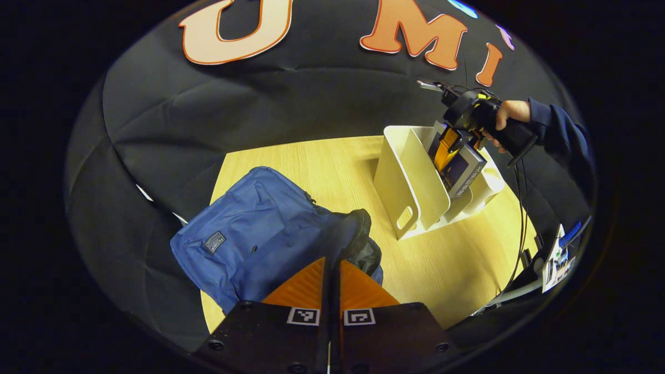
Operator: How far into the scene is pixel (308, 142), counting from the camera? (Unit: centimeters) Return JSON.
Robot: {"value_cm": 61.7}
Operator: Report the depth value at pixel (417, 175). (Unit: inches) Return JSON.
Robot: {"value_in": 16.3}
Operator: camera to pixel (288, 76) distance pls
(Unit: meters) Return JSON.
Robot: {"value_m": 0.360}
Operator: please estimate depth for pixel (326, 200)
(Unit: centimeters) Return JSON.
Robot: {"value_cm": 46.6}
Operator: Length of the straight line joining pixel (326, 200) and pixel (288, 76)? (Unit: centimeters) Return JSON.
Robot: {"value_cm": 38.7}
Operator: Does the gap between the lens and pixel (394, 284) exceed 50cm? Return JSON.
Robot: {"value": false}
